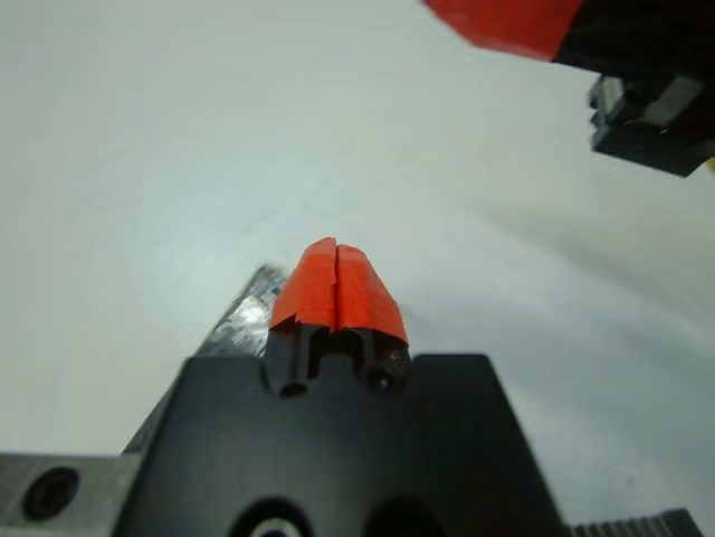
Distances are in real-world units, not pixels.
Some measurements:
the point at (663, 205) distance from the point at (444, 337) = 202 millimetres
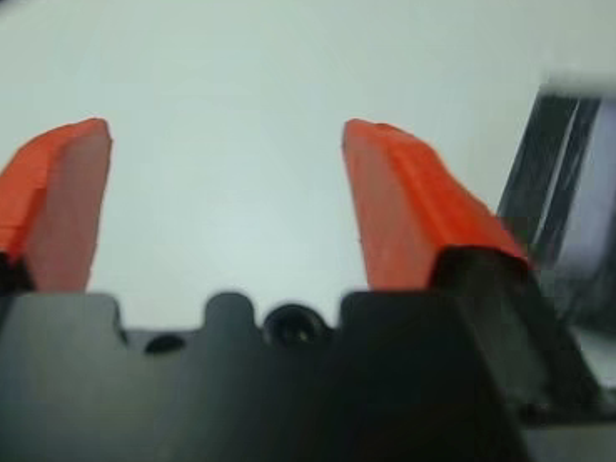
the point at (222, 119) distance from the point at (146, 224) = 95 millimetres
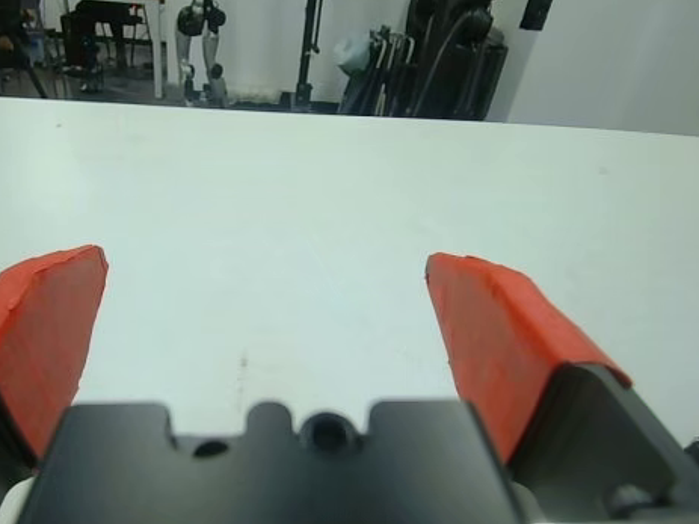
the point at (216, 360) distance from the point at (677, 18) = 3064 millimetres
